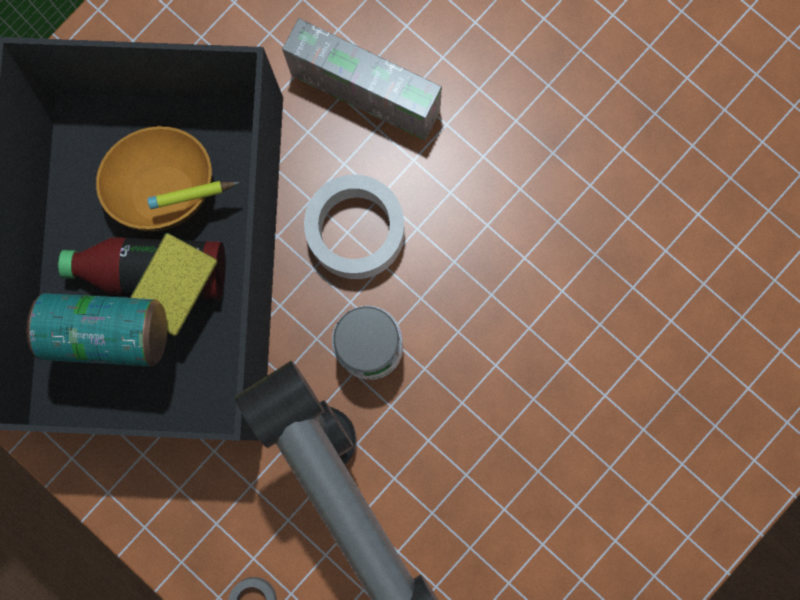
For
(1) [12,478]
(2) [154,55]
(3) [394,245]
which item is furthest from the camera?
(1) [12,478]

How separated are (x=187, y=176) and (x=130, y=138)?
0.239 feet

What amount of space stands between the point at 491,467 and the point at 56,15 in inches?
50.06

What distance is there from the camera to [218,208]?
129.5 cm

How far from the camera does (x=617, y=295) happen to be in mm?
1280

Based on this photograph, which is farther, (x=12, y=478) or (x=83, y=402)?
(x=12, y=478)

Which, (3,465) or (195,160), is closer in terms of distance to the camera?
(195,160)

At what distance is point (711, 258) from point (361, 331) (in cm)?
39.9

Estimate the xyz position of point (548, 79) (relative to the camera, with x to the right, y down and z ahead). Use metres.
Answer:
(0.165, -0.245, 1.309)

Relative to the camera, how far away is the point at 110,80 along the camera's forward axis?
1258 millimetres

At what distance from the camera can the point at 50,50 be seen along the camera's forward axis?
1.165 m

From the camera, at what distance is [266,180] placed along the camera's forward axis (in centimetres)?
120.4

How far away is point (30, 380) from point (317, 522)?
34.5 cm

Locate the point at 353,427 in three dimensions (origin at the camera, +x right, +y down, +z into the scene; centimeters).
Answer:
(-4.9, 13.4, 124.0)

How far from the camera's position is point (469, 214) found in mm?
1293

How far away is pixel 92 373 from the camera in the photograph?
1.276 meters

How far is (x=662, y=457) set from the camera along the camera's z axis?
1259 mm
